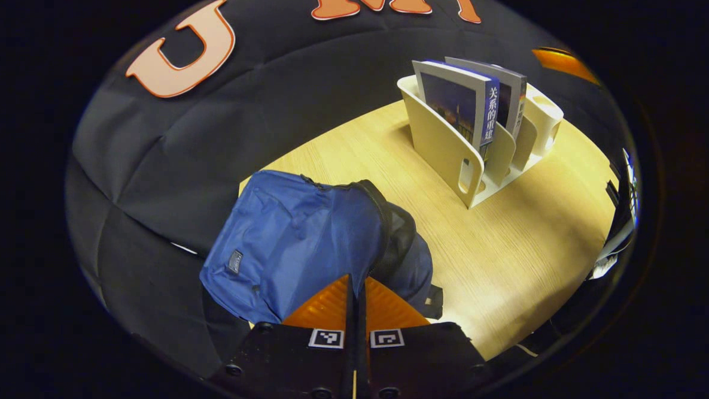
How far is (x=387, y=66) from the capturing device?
41.9 centimetres

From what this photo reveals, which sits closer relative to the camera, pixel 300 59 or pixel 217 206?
pixel 300 59

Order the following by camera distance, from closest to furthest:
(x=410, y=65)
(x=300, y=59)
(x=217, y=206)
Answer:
(x=300, y=59) → (x=410, y=65) → (x=217, y=206)

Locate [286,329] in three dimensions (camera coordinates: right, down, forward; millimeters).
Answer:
(-30, 67, 63)

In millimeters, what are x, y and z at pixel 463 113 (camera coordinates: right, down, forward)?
(170, -149, 232)

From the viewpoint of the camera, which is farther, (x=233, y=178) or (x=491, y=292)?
(x=233, y=178)

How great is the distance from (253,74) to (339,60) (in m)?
0.22

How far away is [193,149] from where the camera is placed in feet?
1.25

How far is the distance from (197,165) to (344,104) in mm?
490

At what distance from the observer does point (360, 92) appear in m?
0.48

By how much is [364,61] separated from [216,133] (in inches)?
18.05

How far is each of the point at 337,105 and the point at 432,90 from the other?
0.31 m

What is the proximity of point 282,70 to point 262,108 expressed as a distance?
0.13 m

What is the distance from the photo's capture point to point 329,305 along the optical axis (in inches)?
3.75

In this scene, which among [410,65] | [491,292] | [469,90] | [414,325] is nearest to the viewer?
[414,325]

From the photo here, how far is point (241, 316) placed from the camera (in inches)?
7.35

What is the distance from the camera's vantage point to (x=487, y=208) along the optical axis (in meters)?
0.32

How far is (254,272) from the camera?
230 mm

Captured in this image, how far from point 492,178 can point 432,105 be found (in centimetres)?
19.9

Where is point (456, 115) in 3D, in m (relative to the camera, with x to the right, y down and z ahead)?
(0.168, -0.155, 0.253)

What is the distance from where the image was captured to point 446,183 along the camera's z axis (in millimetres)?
371

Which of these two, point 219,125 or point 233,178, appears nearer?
point 219,125

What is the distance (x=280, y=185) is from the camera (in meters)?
0.30
